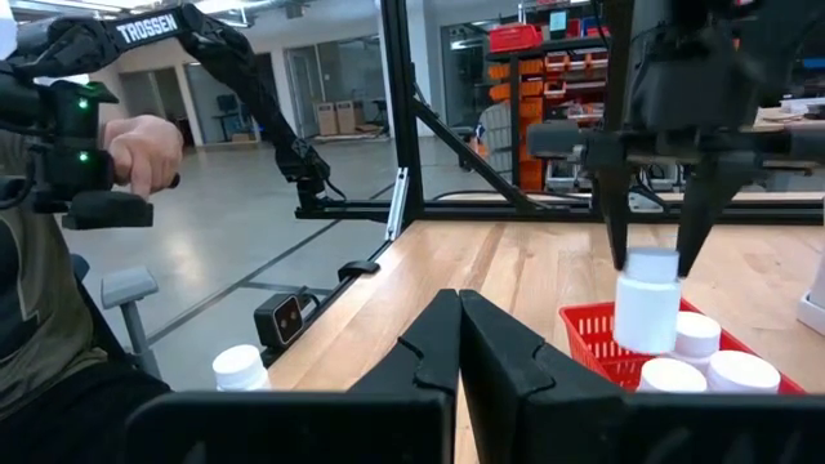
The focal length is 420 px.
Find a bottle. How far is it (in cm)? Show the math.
Location: (649, 285)
Endpoints: (644, 352), (651, 248)
Apparent size = sqrt((651 - 644)^2 + (352 - 248)^2) = 104 px
Physical size: about 7.5 cm
Depth = focal length * physical size / apparent size = 420 * 7.5 / 104 = 30.3 cm
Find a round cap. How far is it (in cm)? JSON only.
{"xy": [740, 373], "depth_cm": 26.3}
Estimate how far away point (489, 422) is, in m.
0.08
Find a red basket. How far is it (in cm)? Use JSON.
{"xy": [588, 316], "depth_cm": 37.9}
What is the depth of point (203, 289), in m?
2.61
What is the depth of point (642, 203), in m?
0.72
